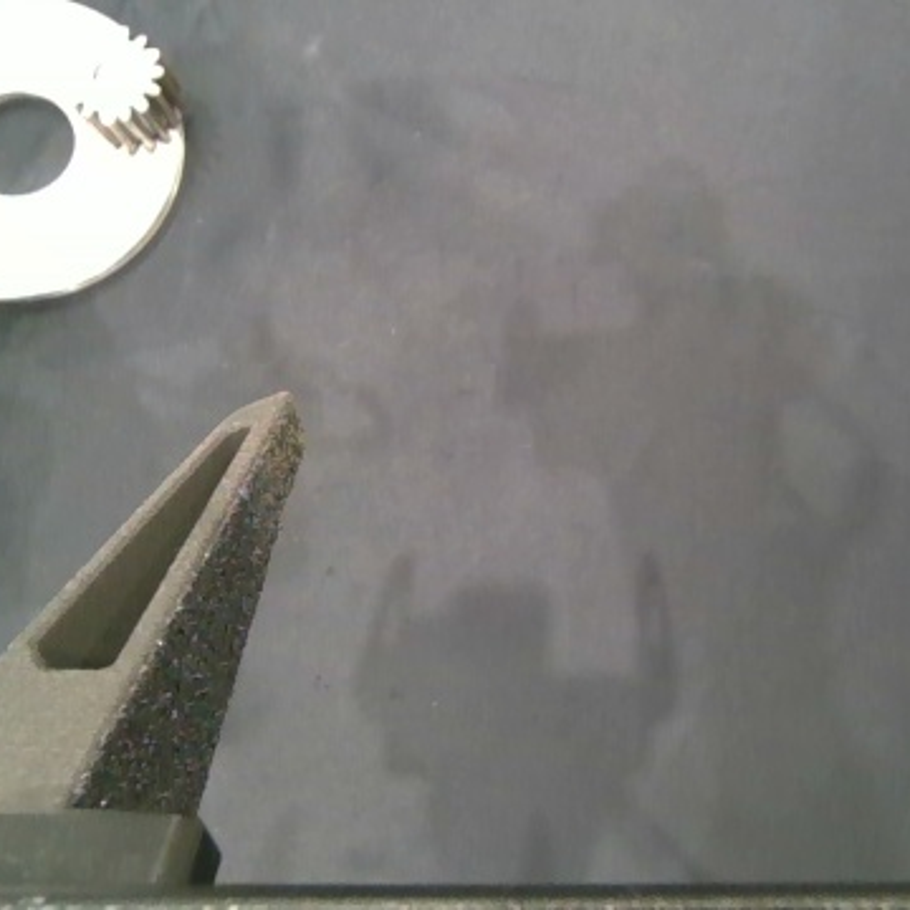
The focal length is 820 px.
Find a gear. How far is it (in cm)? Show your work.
Pixel: (130, 104)
Opposite edges: (97, 130), (167, 72)
Apparent size = √((167 − 97)² + (130 − 72)²) = 91 px
Actual size ≈ 3.8 cm
Depth = focal length × actual size / apparent size = 820 × 3.8 / 91 = 34.2 cm
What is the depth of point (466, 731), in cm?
34.4
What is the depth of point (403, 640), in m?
0.347
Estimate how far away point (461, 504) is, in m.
0.356
